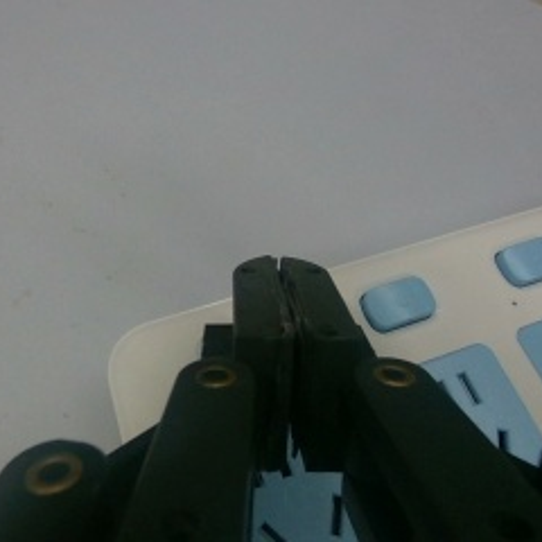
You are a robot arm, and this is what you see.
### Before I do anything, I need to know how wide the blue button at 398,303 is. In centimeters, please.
1.2

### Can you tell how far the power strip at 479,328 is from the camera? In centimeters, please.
12.4

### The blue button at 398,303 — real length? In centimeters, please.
1.8

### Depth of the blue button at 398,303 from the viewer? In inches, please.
4.9

